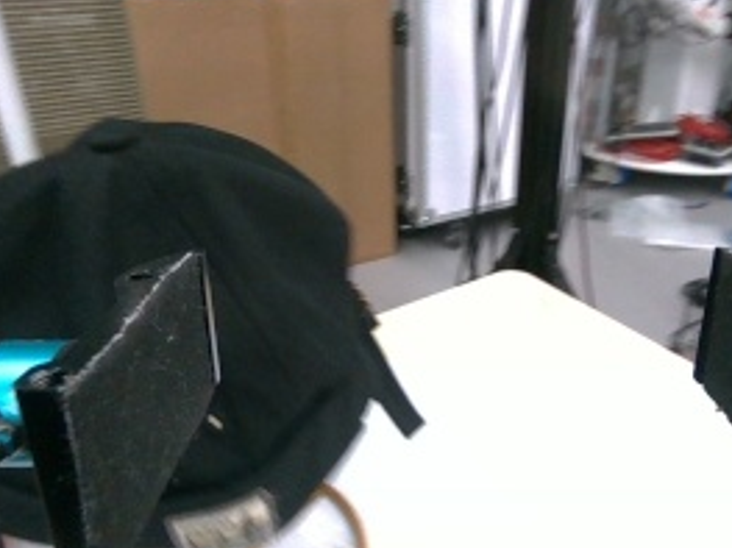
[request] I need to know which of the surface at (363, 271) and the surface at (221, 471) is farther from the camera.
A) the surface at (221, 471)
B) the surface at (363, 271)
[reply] B) the surface at (363, 271)
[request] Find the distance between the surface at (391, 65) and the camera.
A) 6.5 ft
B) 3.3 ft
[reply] A) 6.5 ft
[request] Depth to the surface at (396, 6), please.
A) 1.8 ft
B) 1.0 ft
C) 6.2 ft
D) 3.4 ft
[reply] C) 6.2 ft
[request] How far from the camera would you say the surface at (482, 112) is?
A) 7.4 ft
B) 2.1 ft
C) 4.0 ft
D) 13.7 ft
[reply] C) 4.0 ft
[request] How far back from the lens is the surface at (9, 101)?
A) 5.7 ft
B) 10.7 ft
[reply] A) 5.7 ft
